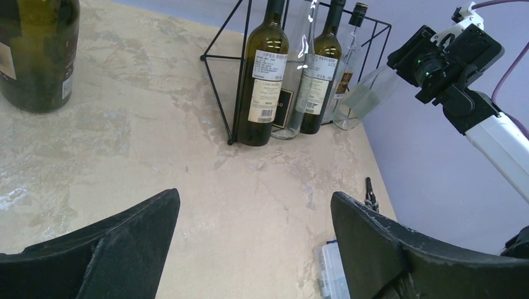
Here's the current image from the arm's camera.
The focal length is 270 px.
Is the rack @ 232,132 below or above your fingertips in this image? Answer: In the image, the rack @ 232,132 is above the fingertips.
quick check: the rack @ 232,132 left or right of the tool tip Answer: Left for the rack @ 232,132.
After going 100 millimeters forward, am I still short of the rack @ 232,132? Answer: yes
